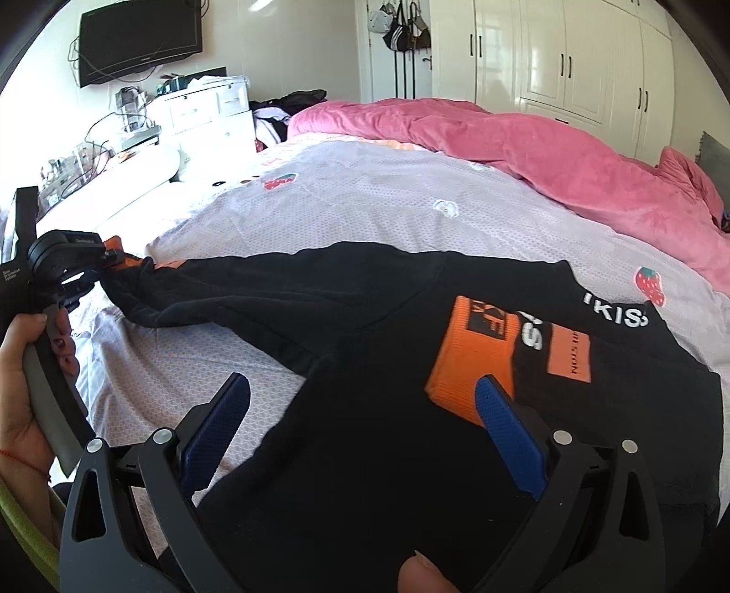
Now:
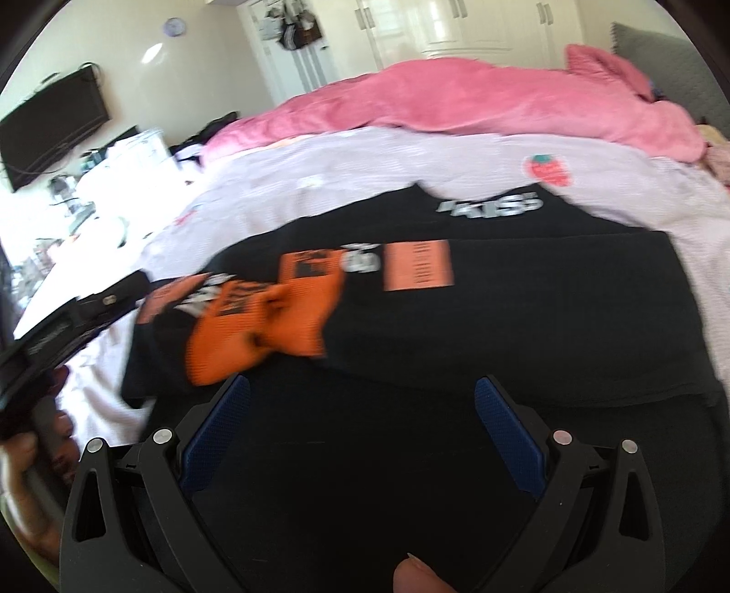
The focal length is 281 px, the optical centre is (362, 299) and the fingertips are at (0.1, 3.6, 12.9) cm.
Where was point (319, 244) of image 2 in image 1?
[479, 294]
